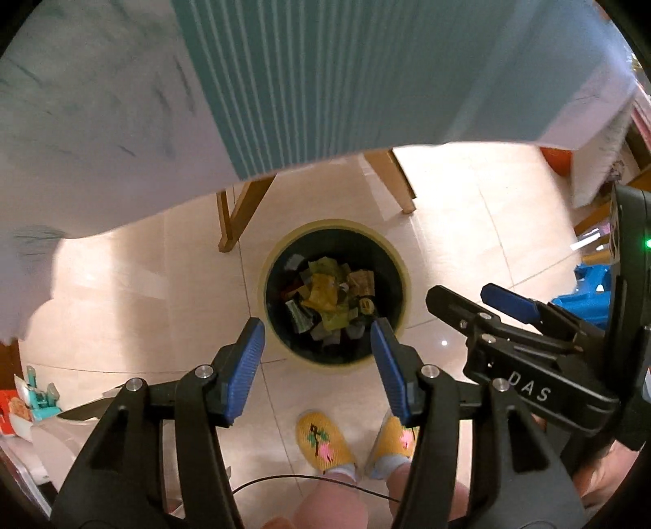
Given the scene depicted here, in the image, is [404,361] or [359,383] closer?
[404,361]

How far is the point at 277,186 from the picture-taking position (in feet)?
1.864

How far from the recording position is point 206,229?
542 millimetres

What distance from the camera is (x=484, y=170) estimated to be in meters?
0.579

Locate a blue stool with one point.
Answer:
[590,285]

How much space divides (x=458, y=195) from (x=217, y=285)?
24.41 inches

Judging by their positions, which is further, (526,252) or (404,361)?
(526,252)

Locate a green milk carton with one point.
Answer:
[298, 317]

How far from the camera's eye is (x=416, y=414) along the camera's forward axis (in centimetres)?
6.1

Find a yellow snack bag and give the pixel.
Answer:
(320, 295)

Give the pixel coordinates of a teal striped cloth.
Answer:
(317,76)

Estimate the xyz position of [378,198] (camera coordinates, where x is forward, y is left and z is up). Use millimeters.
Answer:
(565, -137, 139)

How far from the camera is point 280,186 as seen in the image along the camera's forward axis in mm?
568

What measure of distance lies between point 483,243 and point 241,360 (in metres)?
0.633

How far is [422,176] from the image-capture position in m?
0.567

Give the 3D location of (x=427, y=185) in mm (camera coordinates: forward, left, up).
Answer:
(563, -266, 179)

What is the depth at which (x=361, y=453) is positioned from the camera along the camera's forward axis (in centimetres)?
43.9

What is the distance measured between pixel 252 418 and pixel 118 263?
52.3cm

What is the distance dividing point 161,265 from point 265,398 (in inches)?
15.46

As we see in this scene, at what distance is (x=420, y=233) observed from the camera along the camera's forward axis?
0.535m
